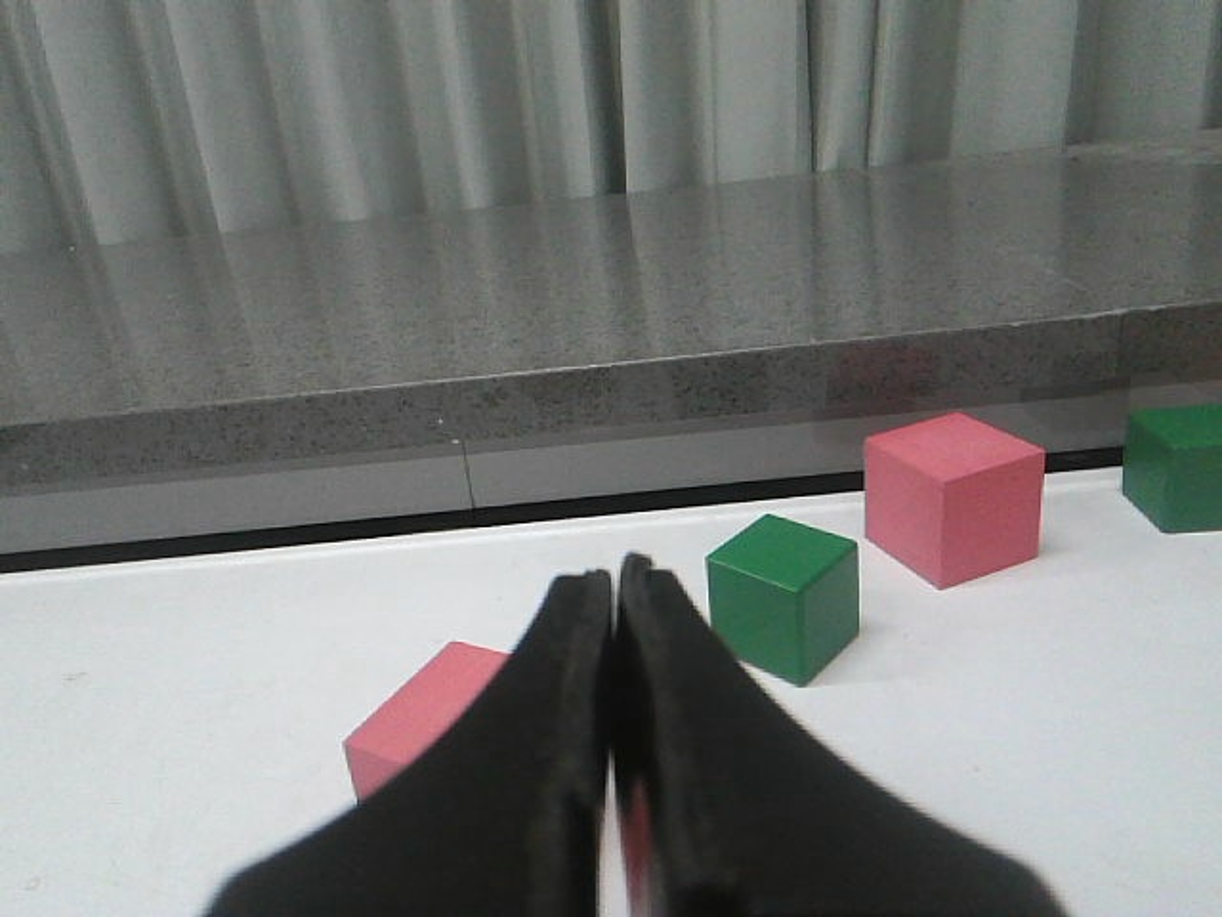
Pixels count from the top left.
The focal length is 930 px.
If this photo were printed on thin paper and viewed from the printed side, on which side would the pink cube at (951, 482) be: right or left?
right
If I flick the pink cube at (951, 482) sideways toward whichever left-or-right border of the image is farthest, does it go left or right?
left
